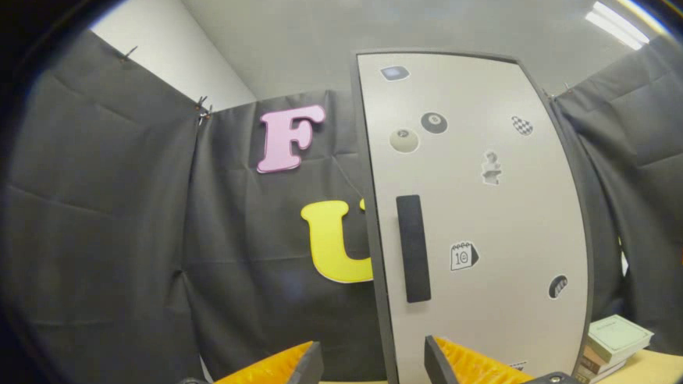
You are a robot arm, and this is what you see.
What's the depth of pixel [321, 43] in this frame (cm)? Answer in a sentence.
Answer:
Pixel [321, 43] sits about 193.6 centimetres away.
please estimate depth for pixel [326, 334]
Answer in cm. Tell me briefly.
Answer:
Depth: 76.0 centimetres.
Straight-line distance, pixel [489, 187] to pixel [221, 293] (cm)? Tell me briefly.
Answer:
~96.7 centimetres
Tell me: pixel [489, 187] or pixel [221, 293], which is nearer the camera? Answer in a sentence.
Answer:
Pixel [489, 187] is the nearer one.
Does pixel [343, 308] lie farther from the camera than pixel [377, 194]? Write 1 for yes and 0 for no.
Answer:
1
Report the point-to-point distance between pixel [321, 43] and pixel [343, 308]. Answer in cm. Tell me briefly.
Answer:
Approximately 234.8 centimetres.
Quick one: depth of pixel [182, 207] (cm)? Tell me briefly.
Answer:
Looks like 91.5 centimetres.
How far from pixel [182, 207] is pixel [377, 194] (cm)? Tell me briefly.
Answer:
roughly 92.8 centimetres
